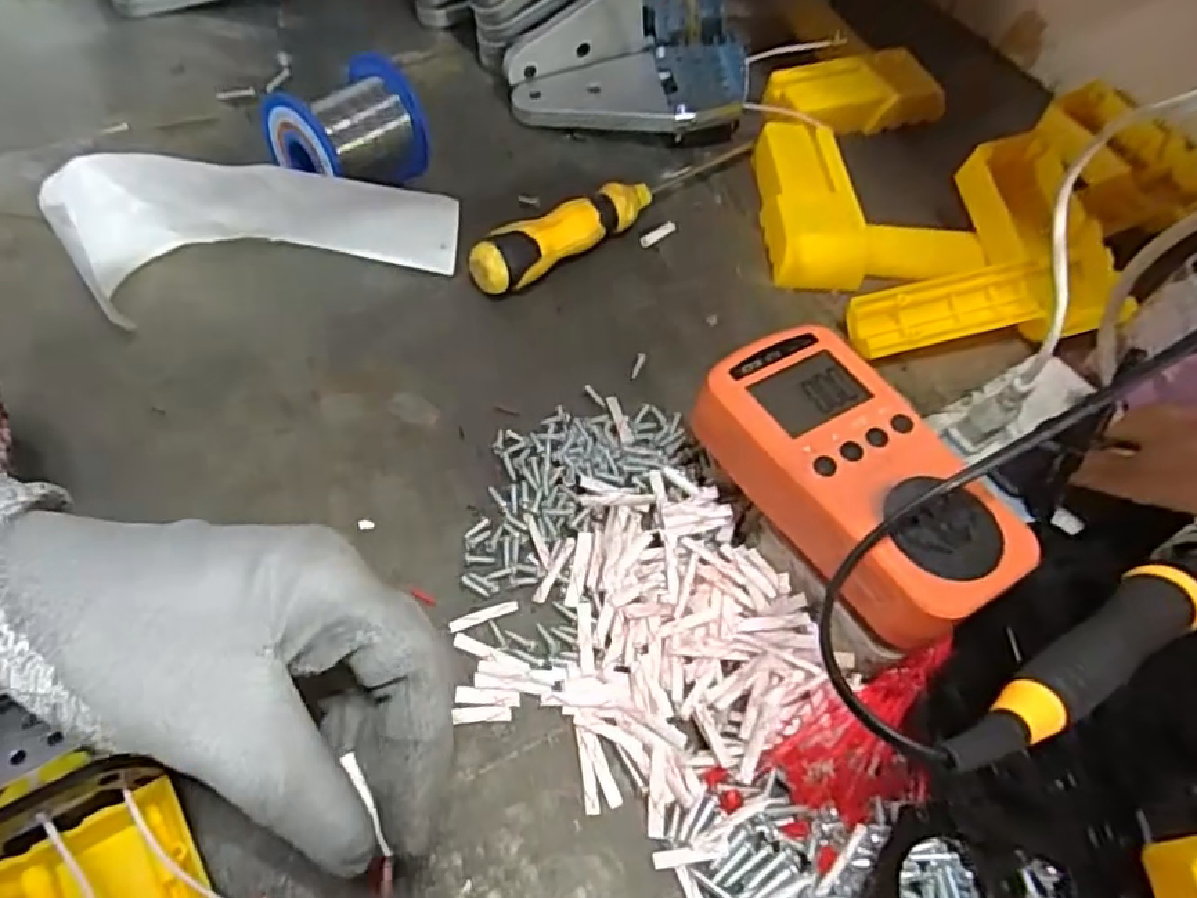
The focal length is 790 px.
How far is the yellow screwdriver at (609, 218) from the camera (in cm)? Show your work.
Edge pixels: (481, 293), (749, 140)
True size across the line of sight ≈ 17.0 cm
Apparent size = √((749 − 481)² + (293 − 140)²) = 309 px
Depth = focal length × true size ÷ apparent size = 790 × 17.0 ÷ 309 = 43.5 cm
